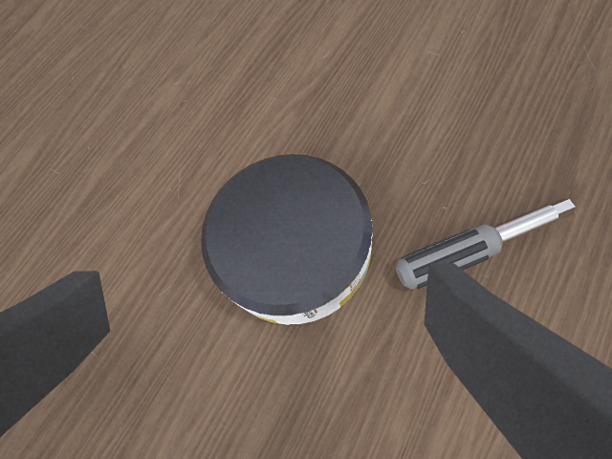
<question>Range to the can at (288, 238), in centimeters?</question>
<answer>approximately 18.0 centimeters</answer>
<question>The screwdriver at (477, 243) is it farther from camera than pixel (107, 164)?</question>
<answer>no</answer>
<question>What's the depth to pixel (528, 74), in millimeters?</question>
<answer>approximately 238 millimeters</answer>
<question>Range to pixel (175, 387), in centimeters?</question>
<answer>approximately 19.5 centimeters</answer>
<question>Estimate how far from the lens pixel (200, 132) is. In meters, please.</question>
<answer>approximately 0.256 meters</answer>
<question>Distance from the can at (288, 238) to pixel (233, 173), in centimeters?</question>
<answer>approximately 8.1 centimeters</answer>
